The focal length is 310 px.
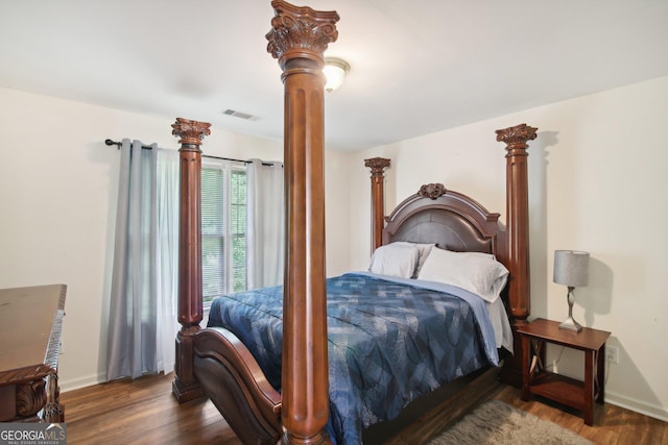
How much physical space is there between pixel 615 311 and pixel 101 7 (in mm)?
3770

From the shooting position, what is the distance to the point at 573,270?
229cm

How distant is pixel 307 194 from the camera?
3.74ft

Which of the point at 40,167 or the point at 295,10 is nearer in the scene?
the point at 295,10

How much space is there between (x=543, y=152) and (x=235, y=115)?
2.83 meters

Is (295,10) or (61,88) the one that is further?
(61,88)

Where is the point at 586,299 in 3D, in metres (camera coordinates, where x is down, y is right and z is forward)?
(0.62, 2.03, 2.49)

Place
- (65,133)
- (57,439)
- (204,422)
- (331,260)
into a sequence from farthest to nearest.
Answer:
(331,260) > (65,133) > (204,422) > (57,439)

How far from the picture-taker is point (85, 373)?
2672 mm

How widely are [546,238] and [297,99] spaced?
2.61m

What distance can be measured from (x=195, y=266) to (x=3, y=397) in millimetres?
1702

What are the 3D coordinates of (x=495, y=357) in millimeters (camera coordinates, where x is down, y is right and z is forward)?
(1006, 1196, 2303)

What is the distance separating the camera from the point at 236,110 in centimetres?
287

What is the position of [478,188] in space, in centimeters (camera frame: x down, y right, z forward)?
(-36, 150, 322)

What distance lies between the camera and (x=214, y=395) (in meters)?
2.09

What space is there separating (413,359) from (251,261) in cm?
219

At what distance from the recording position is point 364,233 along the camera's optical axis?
449cm

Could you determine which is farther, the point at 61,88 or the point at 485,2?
the point at 61,88

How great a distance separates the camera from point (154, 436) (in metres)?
2.03

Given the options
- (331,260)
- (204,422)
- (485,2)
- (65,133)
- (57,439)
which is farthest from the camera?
(331,260)

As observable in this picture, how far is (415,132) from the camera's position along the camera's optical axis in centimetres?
359

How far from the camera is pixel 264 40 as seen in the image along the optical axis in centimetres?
173

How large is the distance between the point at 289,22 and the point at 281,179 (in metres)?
2.70
